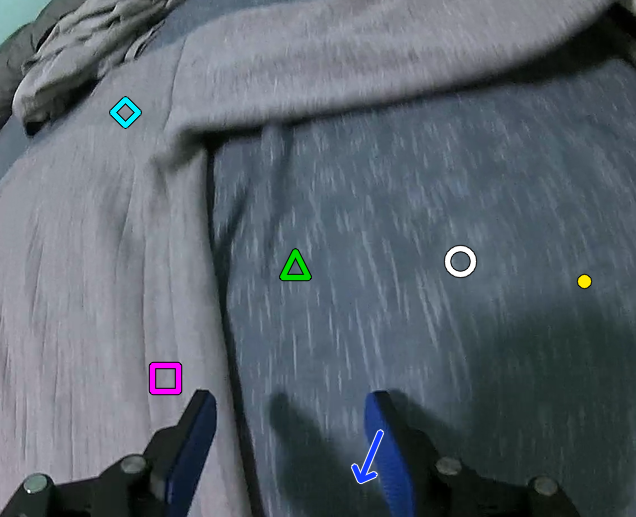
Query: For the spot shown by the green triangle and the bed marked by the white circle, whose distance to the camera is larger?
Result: spot shown by the green triangle
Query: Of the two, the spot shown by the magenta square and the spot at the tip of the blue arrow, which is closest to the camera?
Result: spot at the tip of the blue arrow
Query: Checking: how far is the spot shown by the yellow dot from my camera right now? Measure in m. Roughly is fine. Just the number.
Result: 0.11
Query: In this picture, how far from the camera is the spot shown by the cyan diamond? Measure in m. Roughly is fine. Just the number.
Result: 0.26
